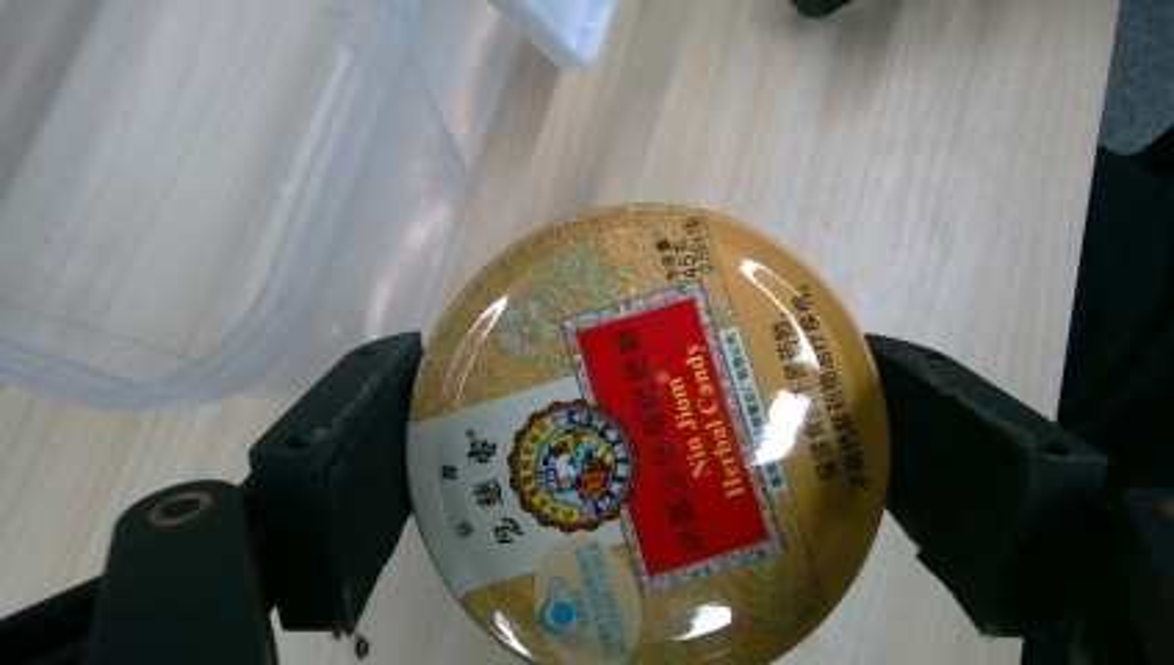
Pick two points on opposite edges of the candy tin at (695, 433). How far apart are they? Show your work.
Physical size ≈ 6.5 cm
Opposite edges: (411, 433), (887, 433)
Size in pixels = 887 − 411 = 476 px
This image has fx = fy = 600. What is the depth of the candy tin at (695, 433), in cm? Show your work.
Depth = focal length × physical size ÷ size in pixels = 600 × 6.5 ÷ 476 = 8.2 cm
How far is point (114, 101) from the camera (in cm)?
23.9
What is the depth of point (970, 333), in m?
0.220
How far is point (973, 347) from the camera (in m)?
0.219
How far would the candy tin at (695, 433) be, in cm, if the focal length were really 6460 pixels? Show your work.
Depth = focal length × physical size ÷ size in pixels = 6460 × 6.5 ÷ 476 = 88.2 cm
